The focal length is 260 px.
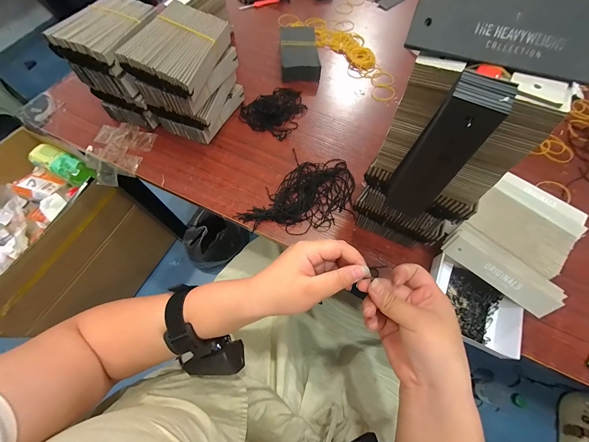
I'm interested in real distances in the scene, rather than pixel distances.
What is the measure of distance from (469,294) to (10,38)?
112.75 inches

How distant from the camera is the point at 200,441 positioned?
0.206 m

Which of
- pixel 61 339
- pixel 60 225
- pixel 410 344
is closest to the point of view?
pixel 410 344

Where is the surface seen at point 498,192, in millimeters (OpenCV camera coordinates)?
(276, -39, 349)

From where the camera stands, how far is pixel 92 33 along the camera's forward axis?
1.214 ft

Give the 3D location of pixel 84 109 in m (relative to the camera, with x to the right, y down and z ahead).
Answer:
(-0.479, -0.253, 0.588)

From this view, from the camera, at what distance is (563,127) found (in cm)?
47.9

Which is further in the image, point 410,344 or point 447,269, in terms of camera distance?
point 447,269

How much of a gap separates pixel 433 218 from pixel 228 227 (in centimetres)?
80.3

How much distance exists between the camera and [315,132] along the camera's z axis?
47.8 cm

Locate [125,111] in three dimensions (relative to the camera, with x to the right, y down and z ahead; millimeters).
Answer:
(-300, -195, 456)

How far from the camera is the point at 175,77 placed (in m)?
0.345

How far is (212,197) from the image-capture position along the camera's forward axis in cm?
42.2

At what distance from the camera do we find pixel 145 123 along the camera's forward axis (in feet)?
1.537

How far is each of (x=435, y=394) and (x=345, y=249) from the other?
0.460 feet

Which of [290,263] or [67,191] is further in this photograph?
[67,191]

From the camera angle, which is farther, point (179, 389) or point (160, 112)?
point (160, 112)

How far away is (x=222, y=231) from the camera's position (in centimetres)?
97.5

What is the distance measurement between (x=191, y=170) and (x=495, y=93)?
41.5cm

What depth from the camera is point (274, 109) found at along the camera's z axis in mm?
474

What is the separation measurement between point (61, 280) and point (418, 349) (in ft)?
3.010

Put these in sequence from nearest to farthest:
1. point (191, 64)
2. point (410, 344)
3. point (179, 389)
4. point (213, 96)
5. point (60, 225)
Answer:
1. point (410, 344)
2. point (179, 389)
3. point (191, 64)
4. point (213, 96)
5. point (60, 225)

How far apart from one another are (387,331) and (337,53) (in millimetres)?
568
